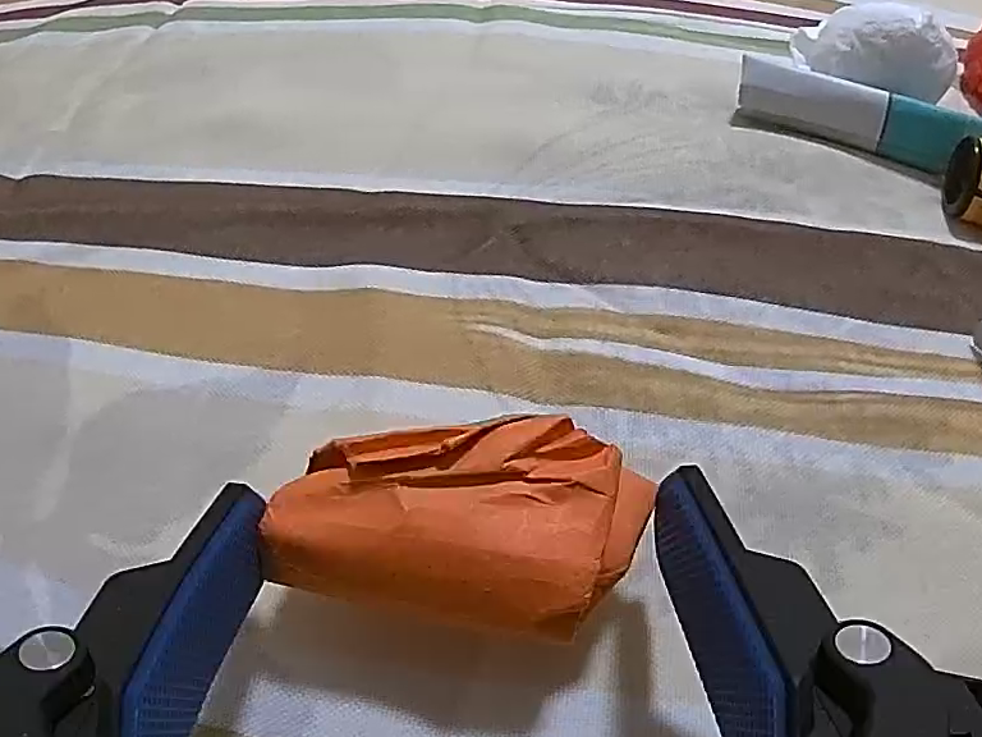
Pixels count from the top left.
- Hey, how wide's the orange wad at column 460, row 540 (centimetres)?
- 2.9 centimetres
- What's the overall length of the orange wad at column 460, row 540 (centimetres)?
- 5.4 centimetres
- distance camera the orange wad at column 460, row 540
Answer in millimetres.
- 105 millimetres
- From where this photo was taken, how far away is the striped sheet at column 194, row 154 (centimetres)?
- 22.1 centimetres
